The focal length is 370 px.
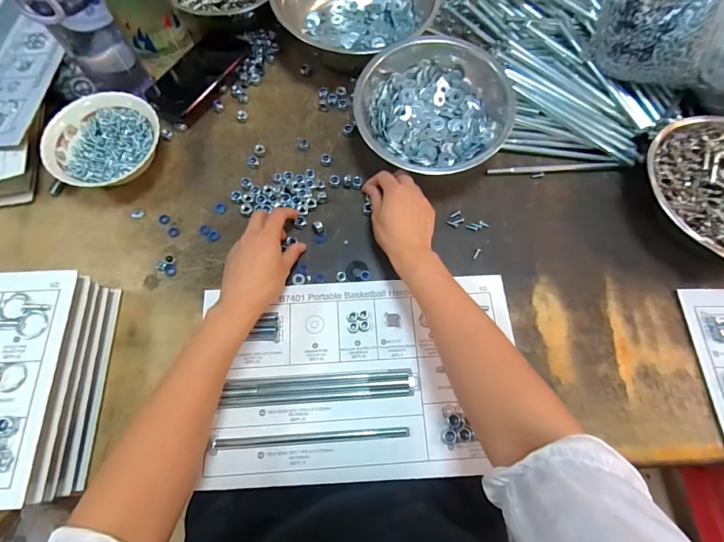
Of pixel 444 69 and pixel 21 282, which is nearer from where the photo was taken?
pixel 21 282

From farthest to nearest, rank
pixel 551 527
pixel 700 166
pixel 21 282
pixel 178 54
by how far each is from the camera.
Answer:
pixel 178 54 > pixel 700 166 > pixel 21 282 > pixel 551 527

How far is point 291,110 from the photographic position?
1.895 feet

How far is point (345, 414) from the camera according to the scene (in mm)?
432

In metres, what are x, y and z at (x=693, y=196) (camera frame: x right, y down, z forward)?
(0.427, -0.097, 0.483)

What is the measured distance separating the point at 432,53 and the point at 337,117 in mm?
166

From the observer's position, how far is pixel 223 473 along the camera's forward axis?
0.402 m

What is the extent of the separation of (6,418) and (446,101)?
0.633 metres

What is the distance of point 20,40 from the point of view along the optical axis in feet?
1.879

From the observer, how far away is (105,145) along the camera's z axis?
528 millimetres

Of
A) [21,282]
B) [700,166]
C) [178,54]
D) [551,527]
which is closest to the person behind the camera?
[551,527]

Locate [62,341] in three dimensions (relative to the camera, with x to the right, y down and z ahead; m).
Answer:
(-0.313, 0.074, 0.390)

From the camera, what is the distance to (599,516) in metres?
0.231

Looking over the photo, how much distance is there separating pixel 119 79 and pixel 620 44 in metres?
0.728

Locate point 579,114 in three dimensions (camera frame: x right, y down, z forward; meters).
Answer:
(0.324, -0.233, 0.557)

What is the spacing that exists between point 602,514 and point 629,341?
1.007 feet

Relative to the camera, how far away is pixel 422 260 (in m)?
0.421

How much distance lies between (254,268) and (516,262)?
0.339m

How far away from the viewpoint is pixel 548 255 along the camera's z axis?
507 mm

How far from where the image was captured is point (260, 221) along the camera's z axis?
44.5 centimetres

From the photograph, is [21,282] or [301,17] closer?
[21,282]

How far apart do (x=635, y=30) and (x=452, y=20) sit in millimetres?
279

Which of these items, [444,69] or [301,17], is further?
[301,17]
